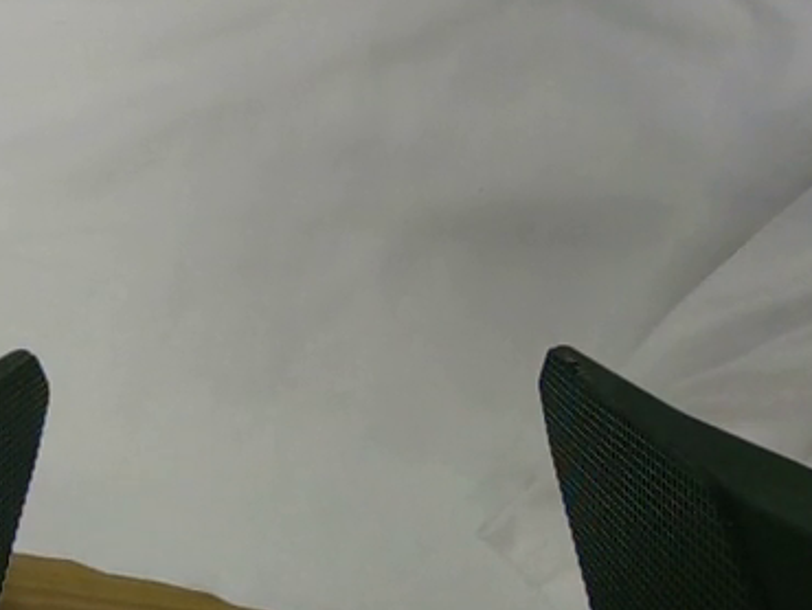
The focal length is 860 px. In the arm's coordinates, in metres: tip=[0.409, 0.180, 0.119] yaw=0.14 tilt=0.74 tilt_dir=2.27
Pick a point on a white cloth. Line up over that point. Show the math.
White cloth: pixel (275, 75)
Spot straight below the gripper: (460, 239)
Offset right in the image ≈ -0.056 m
Offset up in the image ≈ 0.043 m
Image right, in the arm's axes = (cos(yaw), sin(yaw)) = (cos(0.14), sin(0.14)) = (0.990, 0.140)
Image up, in the arm's axes = (-sin(yaw), cos(yaw)) = (-0.140, 0.990)
Move = offset right × image right + offset up × image up = -0.056 × (0.990, 0.140) + 0.043 × (-0.140, 0.990) = (-0.061, 0.035) m
Goal = tip + move = (0.409, 0.180) + (-0.061, 0.035) = (0.348, 0.215) m
Distance to move = √((-0.061)² + 0.035²) = 0.070 m
Lined up already (within 0.02 m)? 0.070 ≥ 0.02, so no
